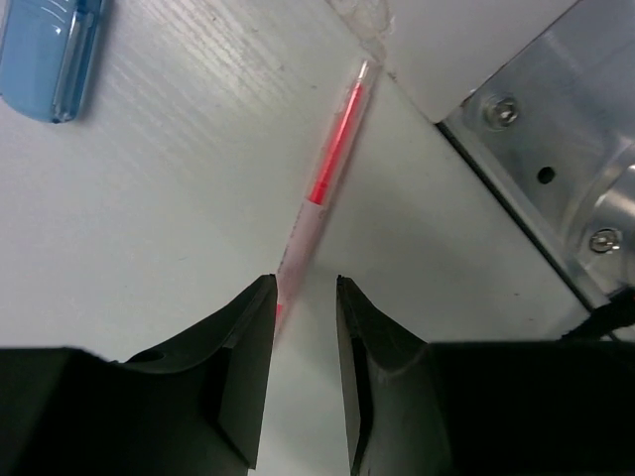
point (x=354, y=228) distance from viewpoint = 6.3 inches
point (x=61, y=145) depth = 6.0 inches
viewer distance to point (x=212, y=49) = 5.4 inches
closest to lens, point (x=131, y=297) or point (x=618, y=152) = point (x=618, y=152)
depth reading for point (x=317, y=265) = 6.6 inches
